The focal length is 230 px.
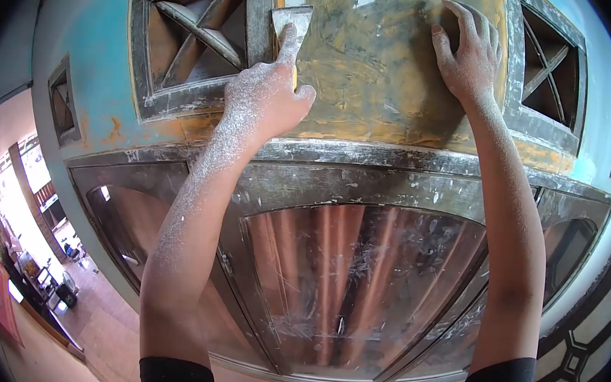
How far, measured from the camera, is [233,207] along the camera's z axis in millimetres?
444

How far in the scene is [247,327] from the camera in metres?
0.761

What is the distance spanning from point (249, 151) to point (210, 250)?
0.124 m

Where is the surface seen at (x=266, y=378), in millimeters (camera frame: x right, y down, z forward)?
(-313, 1521, 1329)

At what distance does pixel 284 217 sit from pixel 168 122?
479mm

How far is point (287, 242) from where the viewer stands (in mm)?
794

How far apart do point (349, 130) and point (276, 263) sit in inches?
24.66

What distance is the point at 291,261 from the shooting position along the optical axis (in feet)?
2.772

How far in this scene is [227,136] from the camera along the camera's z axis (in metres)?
0.216

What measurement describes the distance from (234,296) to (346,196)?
1.665ft

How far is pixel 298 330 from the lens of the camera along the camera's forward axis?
719mm

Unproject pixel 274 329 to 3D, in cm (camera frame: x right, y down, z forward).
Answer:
(-11.8, 52.3, 73.1)

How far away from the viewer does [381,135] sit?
12.06 inches

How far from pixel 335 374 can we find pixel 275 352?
101.6cm

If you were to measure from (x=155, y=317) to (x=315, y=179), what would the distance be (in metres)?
0.315

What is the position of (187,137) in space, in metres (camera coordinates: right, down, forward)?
(-0.215, -0.100, 0.361)

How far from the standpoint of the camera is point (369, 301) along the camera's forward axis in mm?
819

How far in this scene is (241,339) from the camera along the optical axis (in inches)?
61.59
